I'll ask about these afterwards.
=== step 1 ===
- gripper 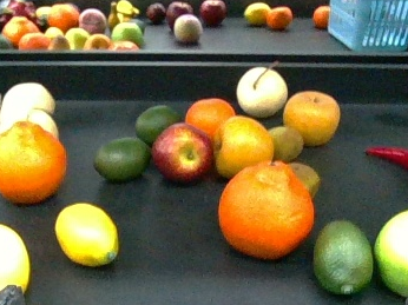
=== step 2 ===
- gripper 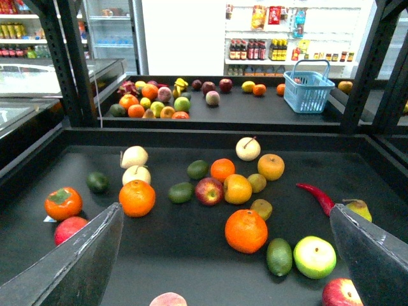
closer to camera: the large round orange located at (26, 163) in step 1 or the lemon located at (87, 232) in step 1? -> The lemon
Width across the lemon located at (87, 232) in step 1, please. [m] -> 0.067 metres
